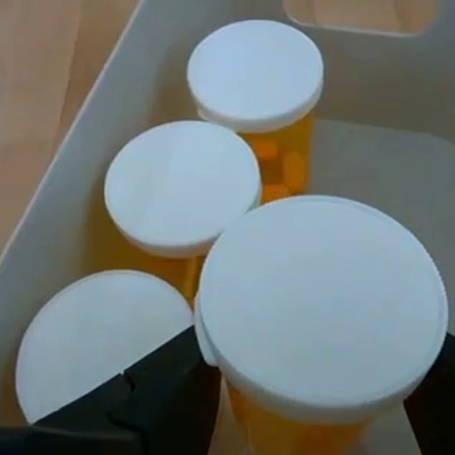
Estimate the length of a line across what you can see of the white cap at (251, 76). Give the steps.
True size ≈ 4.3 cm
Edges: (187, 76), (323, 76)
Apparent size = 323 - 187 = 136 px
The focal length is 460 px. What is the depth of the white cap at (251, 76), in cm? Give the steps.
Depth = focal length · true size / apparent size = 460 · 4.3 / 136 = 14.5 cm
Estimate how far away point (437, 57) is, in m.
0.176
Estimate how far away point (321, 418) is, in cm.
7.0
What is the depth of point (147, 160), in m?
0.130
